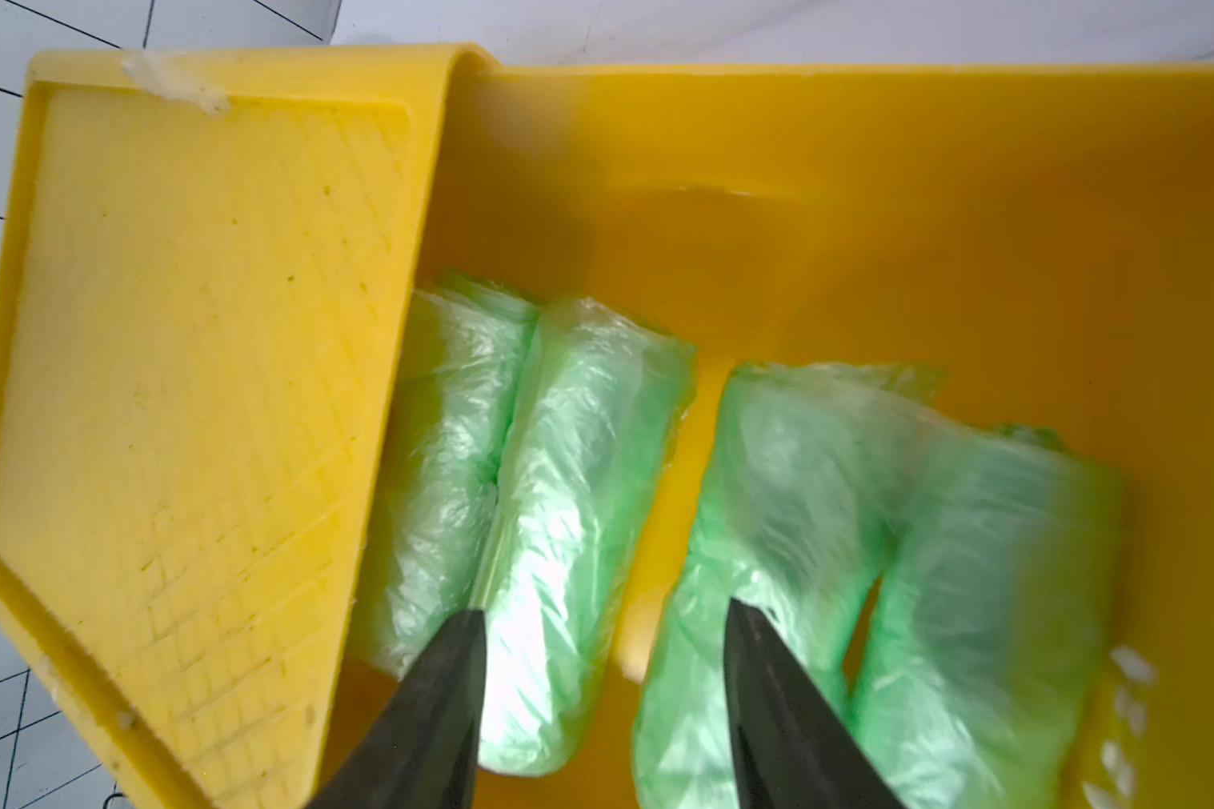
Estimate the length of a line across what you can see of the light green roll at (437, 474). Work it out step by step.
Physical span ≈ 9.7 cm
Endpoints: (393, 675), (480, 280)
Span in pixels = sqrt((480 - 393)^2 + (675 - 280)^2) = 404 px
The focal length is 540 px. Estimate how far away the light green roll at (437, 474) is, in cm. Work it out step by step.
Depth = focal length * physical span / span in pixels = 540 * 9.7 / 404 = 13.0 cm
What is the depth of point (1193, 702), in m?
0.080
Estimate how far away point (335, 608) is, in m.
0.111
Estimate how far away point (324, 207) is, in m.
0.121
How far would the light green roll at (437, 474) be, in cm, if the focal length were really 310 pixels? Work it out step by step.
Depth = focal length * physical span / span in pixels = 310 * 9.7 / 404 = 7.4 cm
